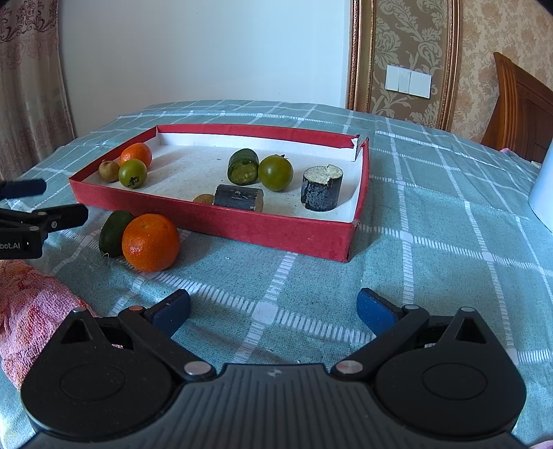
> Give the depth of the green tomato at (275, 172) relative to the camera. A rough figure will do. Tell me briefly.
9 inches or so.
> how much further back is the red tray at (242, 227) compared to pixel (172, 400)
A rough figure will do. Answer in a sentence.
That's about 5 inches.
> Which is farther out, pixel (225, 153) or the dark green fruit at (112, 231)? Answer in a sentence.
My answer is pixel (225, 153).
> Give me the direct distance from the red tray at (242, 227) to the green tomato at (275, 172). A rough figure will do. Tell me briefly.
About 3 inches apart.
